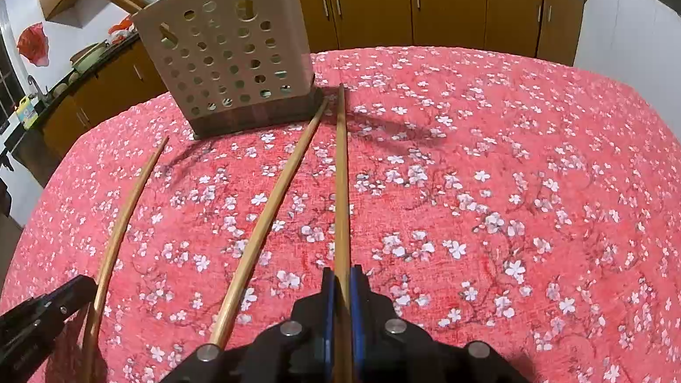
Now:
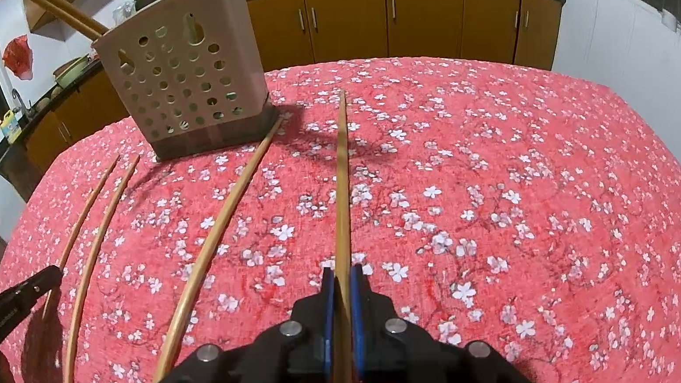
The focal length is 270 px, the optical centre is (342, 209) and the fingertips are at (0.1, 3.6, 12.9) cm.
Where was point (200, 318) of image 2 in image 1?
[260, 295]
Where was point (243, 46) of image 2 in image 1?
[295, 26]
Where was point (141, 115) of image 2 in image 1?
[181, 92]
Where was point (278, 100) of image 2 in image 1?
[321, 82]
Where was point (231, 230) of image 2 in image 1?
[286, 206]
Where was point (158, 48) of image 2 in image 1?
[205, 23]
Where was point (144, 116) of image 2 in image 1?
[185, 93]
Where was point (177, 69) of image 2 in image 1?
[224, 45]
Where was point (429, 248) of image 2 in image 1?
[483, 228]
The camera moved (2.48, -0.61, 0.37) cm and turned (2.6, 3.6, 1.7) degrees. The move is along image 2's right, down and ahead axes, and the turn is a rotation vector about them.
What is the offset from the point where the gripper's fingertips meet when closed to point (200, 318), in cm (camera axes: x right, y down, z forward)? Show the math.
In image 1: (260, 295)
Lens distortion: too large to triangulate
Depth ≈ 12.2 cm
Right of the camera ≈ -7.6 cm
Down from the camera ≈ 5.8 cm
From the fingertips = (right, down, depth) - fingertips = (-7.6, 5.8, 12.2) - (0.1, 3.6, 12.9) = (-7.7, 2.2, -0.7) cm
Is that point where the fingertips would close? no
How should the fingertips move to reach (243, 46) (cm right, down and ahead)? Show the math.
In image 1: (295, 26)
Lens distortion: too large to triangulate
Depth ≈ 16.3 cm
Right of the camera ≈ -7.2 cm
Down from the camera ≈ -12.0 cm
From the fingertips = (right, down, depth) - fingertips = (-7.2, -12.0, 16.3) - (0.1, 3.6, 12.9) = (-7.3, -15.6, 3.4) cm
Is that point where the fingertips would close? no
